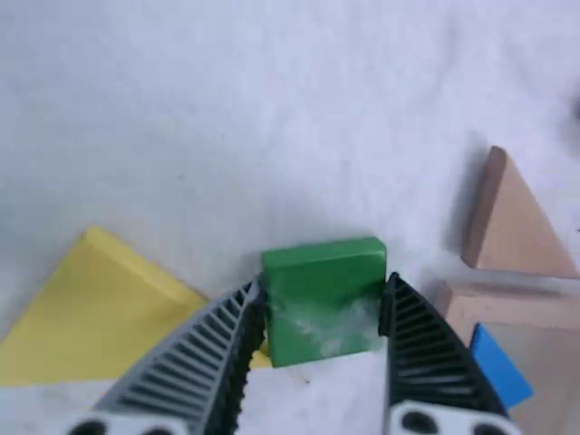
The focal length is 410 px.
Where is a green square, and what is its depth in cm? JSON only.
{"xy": [323, 290], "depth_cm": 11.4}
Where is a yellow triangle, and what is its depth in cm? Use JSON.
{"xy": [91, 314], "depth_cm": 12.1}
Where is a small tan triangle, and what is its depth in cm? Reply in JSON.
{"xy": [511, 223], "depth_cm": 11.2}
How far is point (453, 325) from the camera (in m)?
0.128
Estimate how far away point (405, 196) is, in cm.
11.7
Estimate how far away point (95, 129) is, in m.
0.111
